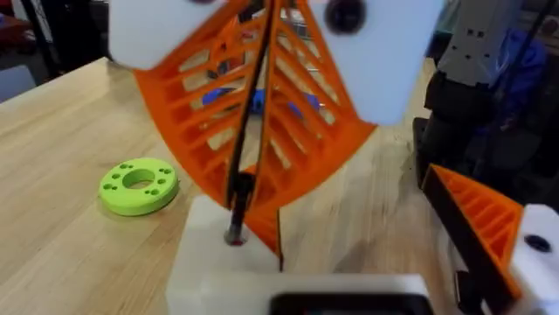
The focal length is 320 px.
the holder located at x=288, y=280 depth (from camera): 4 inches.
viewer distance to the spot at x=393, y=227: 15 inches.
depth order the spot at x=495, y=219 vs the spot at x=521, y=261 - farther: The spot at x=495, y=219.
the spot at x=433, y=224 z-depth: 15 inches.
the spot at x=44, y=35 z distance from camera: 89 inches.
measured depth of the spot at x=141, y=230: 14 inches.
the spot at x=17, y=19 depth (from camera): 107 inches.
